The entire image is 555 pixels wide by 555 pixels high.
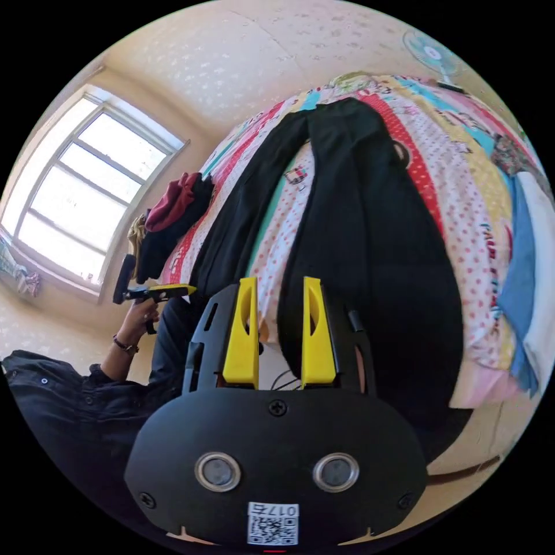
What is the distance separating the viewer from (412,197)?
0.175m

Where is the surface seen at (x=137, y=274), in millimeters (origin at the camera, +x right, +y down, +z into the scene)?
(-700, -49, 620)

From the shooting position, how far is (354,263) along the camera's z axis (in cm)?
20.1

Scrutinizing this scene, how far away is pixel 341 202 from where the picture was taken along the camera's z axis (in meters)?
0.248

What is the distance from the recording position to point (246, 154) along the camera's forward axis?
0.632 m

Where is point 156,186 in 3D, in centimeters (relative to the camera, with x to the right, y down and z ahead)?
(-125.5, -100.8, 120.6)

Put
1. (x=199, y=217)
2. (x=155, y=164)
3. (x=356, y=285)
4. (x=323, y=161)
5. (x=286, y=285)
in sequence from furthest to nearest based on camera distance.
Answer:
(x=155, y=164), (x=199, y=217), (x=323, y=161), (x=286, y=285), (x=356, y=285)

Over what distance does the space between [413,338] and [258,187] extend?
489mm

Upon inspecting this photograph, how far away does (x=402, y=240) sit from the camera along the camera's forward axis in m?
0.173

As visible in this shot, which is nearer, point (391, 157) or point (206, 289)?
point (391, 157)

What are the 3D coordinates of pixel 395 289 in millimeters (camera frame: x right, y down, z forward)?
(139, 7, 163)

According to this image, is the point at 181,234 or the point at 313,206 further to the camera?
the point at 181,234

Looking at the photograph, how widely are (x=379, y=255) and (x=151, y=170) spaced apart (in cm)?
231.3

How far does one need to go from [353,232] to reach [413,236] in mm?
87

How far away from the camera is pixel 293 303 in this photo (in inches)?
9.32

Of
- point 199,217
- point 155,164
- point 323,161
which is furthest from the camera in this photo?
point 155,164

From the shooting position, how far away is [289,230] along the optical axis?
305mm

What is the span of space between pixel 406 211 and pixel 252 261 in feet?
0.950

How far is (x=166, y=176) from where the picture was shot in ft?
4.060

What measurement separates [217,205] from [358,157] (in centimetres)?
50.1

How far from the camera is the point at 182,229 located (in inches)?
24.25

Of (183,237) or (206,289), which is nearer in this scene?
(206,289)

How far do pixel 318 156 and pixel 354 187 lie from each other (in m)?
0.196
